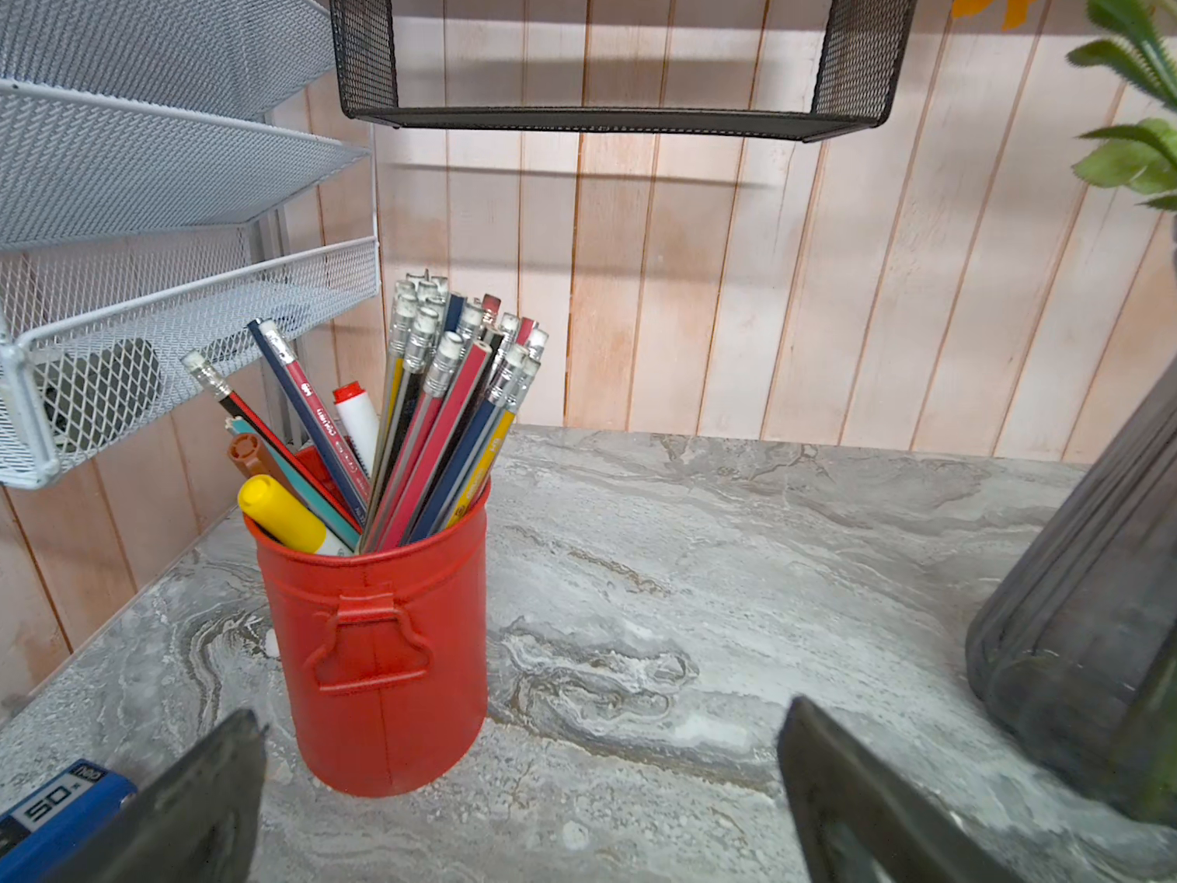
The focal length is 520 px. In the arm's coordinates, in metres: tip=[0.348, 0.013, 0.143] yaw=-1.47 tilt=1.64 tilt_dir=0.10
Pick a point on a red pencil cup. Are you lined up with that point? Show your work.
Red pencil cup: at (381, 622)
Spot straight below the gripper: below the picture
Offset right in the picture ≈ -0.047 m
Offset up in the picture ≈ 0.072 m
Picture right, in the arm's axes = (cos(yaw), sin(yaw)) = (cos(-1.47), sin(-1.47)) = (0.101, -0.995)
Picture up, in the arm's axes = (-sin(yaw), cos(yaw)) = (0.995, 0.101)
Move = offset right * picture right + offset up * picture up = -0.047 * (0.101, -0.995) + 0.072 * (0.995, 0.101) = (0.067, 0.054) m
Target = tip + move = (0.348, 0.013) + (0.067, 0.054) = (0.415, 0.067) m
Distance to move = sqrt(0.067^2 + 0.054^2) = 0.086 m
Lined up (within 0.02 m)? 0.086 >= 0.02, so no
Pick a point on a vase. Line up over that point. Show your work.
Vase: at (1122, 647)
Spot straight below the gripper: below the picture
Offset right in the picture ≈ 0.243 m
Offset up in the picture ≈ 0.093 m
Picture right, in the arm's axes = (cos(yaw), sin(yaw)) = (cos(-1.47), sin(-1.47)) = (0.101, -0.995)
Picture up, in the arm's axes = (-sin(yaw), cos(yaw)) = (0.995, 0.101)
Move = offset right * picture right + offset up * picture up = 0.243 * (0.101, -0.995) + 0.093 * (0.995, 0.101) = (0.117, -0.232) m
Target = tip + move = (0.348, 0.013) + (0.117, -0.232) = (0.465, -0.219) m
Distance to move = sqrt(0.117^2 + (-0.232)^2) = 0.260 m
Lined up already (within 0.02 m)? 0.260 >= 0.02, so no
